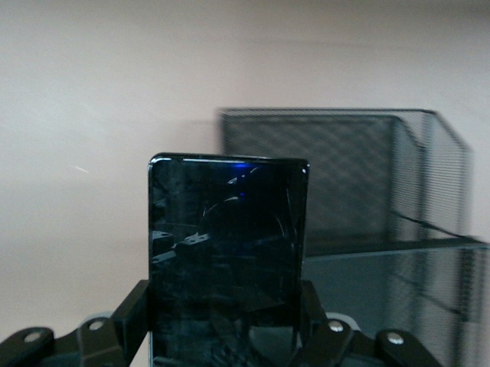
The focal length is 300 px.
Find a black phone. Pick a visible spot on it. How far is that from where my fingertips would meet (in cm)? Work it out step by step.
Where the fingertips would meet: pixel (227, 292), depth ~ 16.4 cm
Black phone: pixel (227, 214), depth ~ 13.6 cm
Ahead = object depth - fingertip depth = 13.6 - 16.4 = -2.8 cm
Right of the fingertips ~ 0.2 cm
Down from the fingertips ~ -4.6 cm
Distance = sqrt(ahead**2 + right**2 + down**2) = sqrt((-2.8)**2 + 0.2**2 + (-4.6)**2) = 5.4 cm
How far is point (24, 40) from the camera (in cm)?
33.7
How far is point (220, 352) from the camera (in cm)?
14.3
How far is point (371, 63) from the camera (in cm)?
39.0
